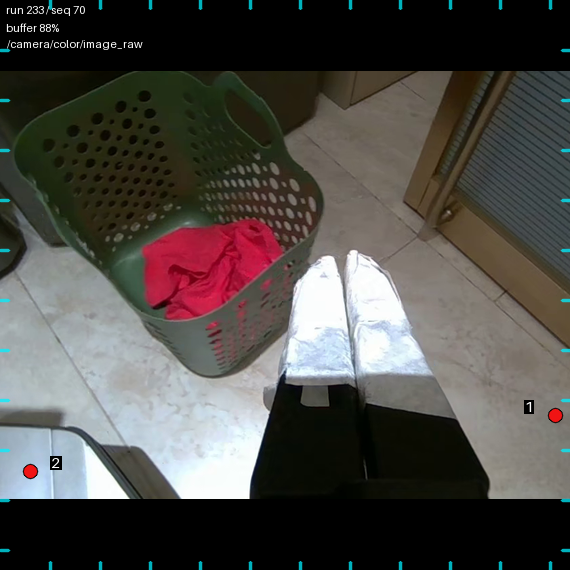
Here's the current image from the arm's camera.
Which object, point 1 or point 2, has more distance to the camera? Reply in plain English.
Point 1 is the farther one.
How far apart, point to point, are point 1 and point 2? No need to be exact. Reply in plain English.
roughly 754 millimetres
